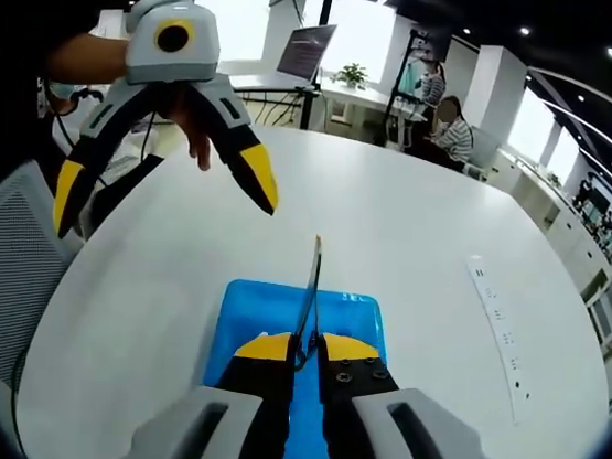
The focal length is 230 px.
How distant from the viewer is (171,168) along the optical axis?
38.2 cm

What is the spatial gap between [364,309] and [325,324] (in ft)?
0.14

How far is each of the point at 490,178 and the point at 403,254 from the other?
10.744 feet

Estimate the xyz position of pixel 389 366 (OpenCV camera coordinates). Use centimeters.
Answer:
(8.0, 13.2, 18.5)

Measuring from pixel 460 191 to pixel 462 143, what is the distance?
154.4cm

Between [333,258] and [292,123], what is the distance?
3.09 m

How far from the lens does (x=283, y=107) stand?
3476 millimetres

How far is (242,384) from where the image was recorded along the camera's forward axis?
0.06 m

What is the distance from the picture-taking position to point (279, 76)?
0.79m

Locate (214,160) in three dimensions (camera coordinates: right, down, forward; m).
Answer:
(-0.183, -0.137, 0.426)

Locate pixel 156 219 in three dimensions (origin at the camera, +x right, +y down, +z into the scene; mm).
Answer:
(-209, -15, 278)

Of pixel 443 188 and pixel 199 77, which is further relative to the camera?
pixel 443 188

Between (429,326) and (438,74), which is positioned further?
(438,74)

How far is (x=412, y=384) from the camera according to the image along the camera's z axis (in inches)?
6.72

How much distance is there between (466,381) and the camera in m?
0.17

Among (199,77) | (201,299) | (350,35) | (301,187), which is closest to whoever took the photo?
(199,77)

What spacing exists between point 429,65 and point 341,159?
1.61m

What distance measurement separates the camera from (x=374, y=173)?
0.50 meters

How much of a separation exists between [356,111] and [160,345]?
2863 mm

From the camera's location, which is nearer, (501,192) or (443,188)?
(443,188)

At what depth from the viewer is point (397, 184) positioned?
0.48 metres

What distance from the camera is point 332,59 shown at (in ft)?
10.15

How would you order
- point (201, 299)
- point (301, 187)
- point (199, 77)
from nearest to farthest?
point (199, 77) < point (201, 299) < point (301, 187)
